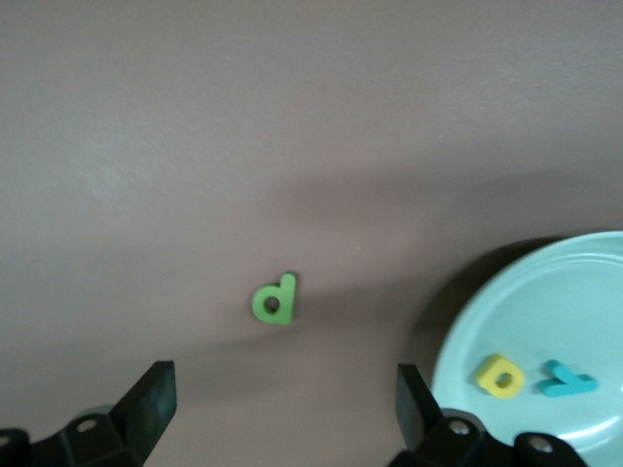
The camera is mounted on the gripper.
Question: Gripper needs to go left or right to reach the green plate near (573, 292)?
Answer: Right.

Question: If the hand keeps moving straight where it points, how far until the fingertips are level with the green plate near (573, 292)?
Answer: Around 2.7 in.

